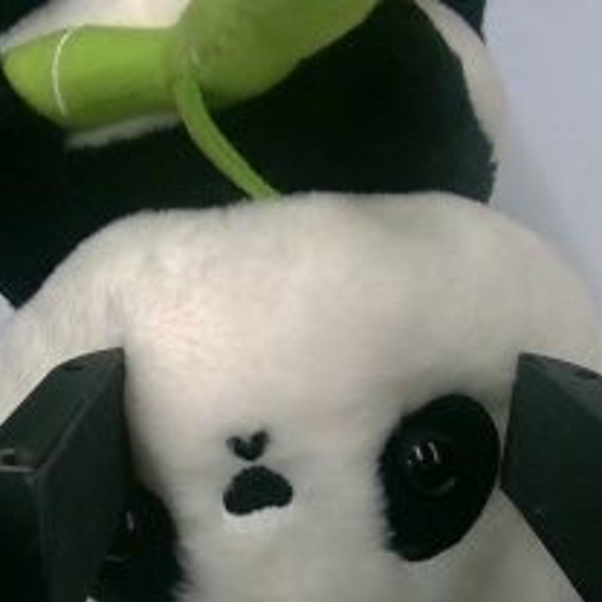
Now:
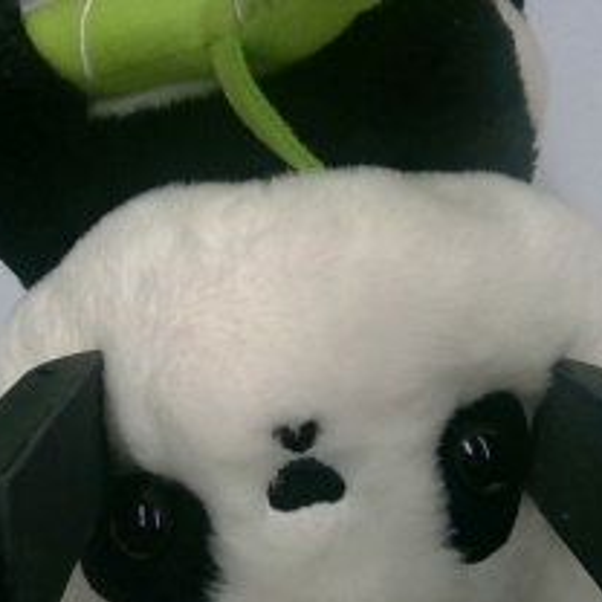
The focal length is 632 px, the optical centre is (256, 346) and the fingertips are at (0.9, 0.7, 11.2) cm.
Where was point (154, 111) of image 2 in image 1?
[126, 141]
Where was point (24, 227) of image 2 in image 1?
[8, 255]
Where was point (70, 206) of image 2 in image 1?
[50, 234]
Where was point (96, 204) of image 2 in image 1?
[75, 230]
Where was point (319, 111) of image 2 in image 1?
[277, 139]
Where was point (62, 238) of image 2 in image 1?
[43, 264]
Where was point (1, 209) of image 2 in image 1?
out of view
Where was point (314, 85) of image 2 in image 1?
[270, 116]
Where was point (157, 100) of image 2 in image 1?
[128, 131]
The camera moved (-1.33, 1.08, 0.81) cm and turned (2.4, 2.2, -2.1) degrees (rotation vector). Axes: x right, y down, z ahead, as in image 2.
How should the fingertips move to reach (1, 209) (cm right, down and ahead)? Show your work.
Match in image 1: out of view, so can't triangulate
Estimated depth ≈ 12.3 cm
Right of the camera = (x - centre x) × depth / focal length = (1 - 256) × 12.3 / 632 = -5.0 cm
Down from the camera = (y - centre y) × depth / focal length = (209 - 346) × 12.3 / 632 = -2.7 cm
From the fingertips = (right, down, depth) - fingertips = (-5.0, -2.7, 12.3) - (0.9, 0.7, 11.2) = (-5.9, -3.4, 1.1) cm
Would closing now pinch that exact spot? no
